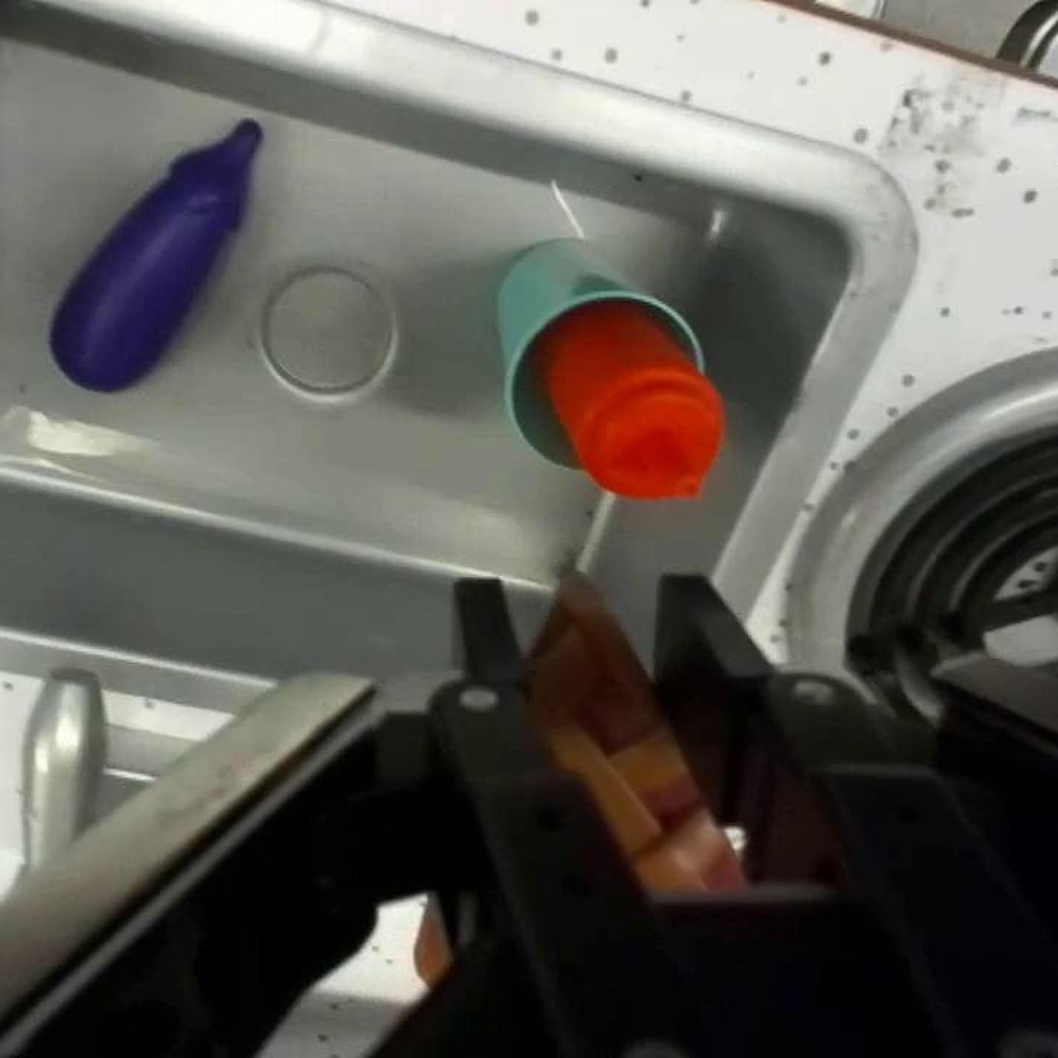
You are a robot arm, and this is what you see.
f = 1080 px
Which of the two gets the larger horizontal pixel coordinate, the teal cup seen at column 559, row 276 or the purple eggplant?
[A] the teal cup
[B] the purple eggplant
[A]

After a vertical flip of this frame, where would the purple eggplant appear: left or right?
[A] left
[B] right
[A]

